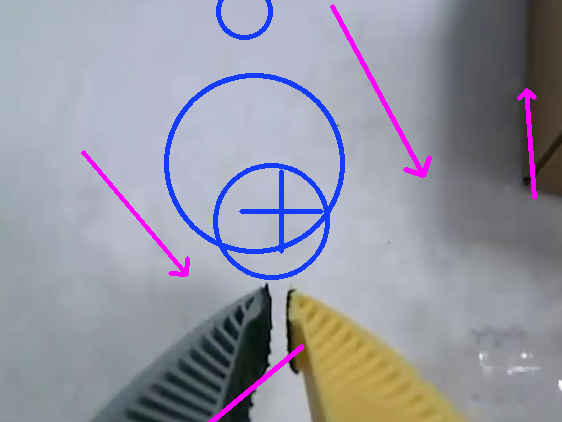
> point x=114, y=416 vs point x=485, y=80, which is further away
Point x=485, y=80.
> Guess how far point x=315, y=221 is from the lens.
19.9cm.
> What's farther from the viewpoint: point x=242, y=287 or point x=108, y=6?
Point x=108, y=6.
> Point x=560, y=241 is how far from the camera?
19.2cm.
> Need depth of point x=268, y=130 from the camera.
21.4cm.
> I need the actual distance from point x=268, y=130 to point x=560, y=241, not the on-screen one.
12.3cm.
